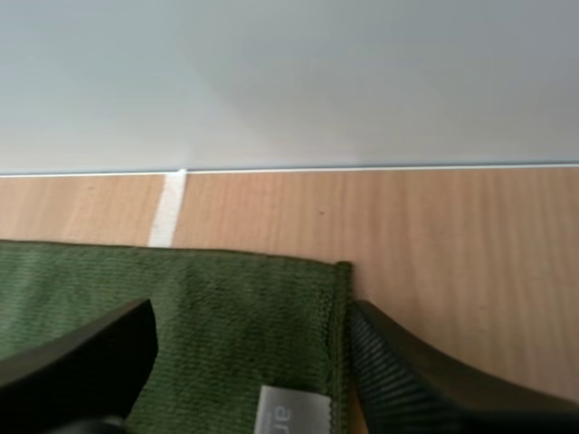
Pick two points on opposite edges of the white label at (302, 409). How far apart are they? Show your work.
True span ~ 2.6 cm
Endpoints: (257, 409), (331, 409)
Apparent span = 331 - 257 = 74 px
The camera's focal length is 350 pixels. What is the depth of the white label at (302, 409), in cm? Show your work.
Distance from the camera = focal length * true span / apparent span = 350 * 2.6 / 74 = 12.3 cm
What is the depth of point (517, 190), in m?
0.12
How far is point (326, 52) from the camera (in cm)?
8.8
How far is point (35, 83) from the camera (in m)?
0.12
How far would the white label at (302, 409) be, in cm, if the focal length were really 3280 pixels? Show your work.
Distance from the camera = focal length * true span / apparent span = 3280 * 2.6 / 74 = 115.2 cm
